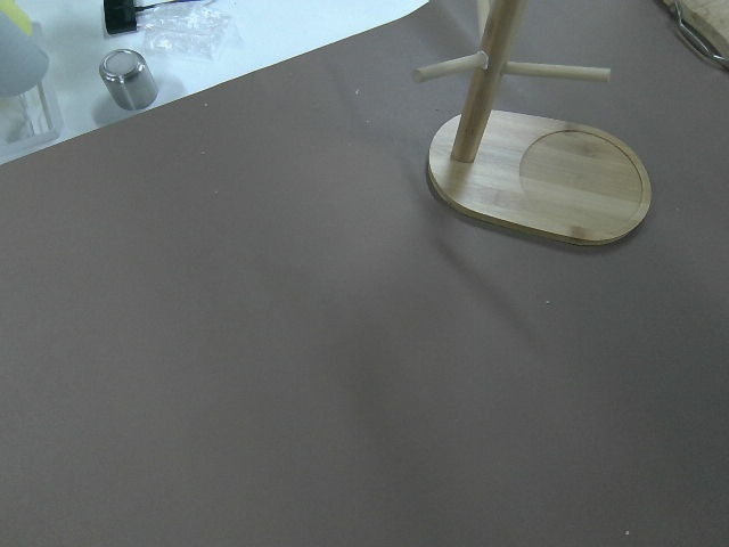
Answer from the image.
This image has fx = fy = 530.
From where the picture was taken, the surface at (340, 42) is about 60.2 cm away.
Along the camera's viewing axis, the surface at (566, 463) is 41.6 cm out.
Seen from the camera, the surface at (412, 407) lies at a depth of 43.1 cm.
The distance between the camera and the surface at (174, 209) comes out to 50.5 cm.
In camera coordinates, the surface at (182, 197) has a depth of 51.1 cm.
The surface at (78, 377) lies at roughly 43.6 cm from the camera.
